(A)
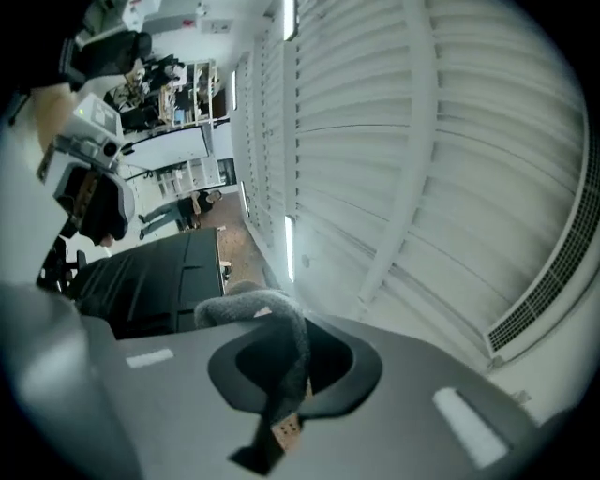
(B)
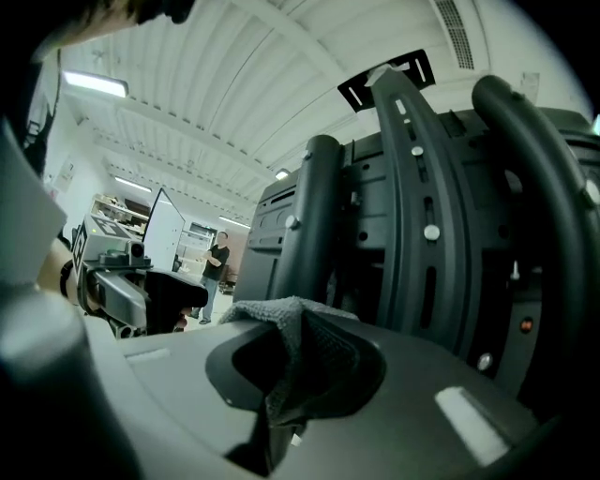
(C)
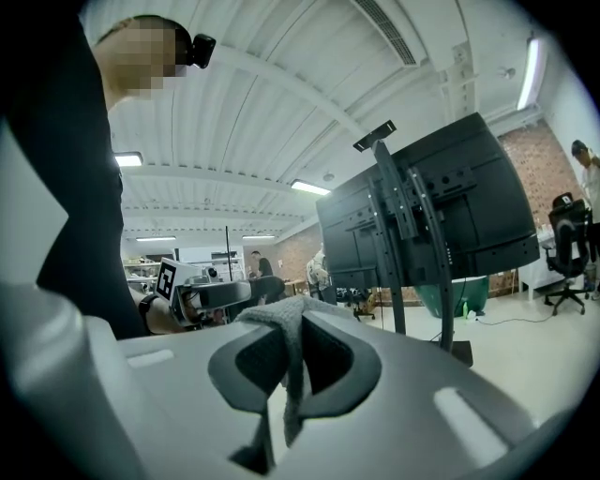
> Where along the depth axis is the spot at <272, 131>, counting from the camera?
Roughly 155.3 cm.
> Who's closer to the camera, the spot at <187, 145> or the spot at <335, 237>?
The spot at <335, 237> is closer.
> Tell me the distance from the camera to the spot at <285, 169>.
I'd estimate 236.2 cm.
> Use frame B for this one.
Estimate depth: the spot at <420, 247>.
Looks like 9.0 cm.
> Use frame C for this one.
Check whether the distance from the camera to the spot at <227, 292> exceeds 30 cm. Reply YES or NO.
NO
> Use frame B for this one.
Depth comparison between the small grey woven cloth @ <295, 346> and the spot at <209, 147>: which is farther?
I'd go with the spot at <209, 147>.
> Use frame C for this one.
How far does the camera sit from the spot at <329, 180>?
I'd estimate 227.9 cm.
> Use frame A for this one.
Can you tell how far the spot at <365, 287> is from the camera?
Estimated at 127.4 cm.
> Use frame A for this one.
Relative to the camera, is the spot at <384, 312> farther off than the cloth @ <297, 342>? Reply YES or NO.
YES
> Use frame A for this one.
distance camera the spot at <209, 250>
It's roughly 44.7 cm from the lens.
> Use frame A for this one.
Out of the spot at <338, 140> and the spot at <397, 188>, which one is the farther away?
That would be the spot at <338, 140>.
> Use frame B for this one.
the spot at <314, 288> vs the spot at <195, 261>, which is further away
The spot at <195, 261>, I'd say.
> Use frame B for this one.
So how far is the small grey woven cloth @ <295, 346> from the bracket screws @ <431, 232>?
About 13.6 cm, straight-line.
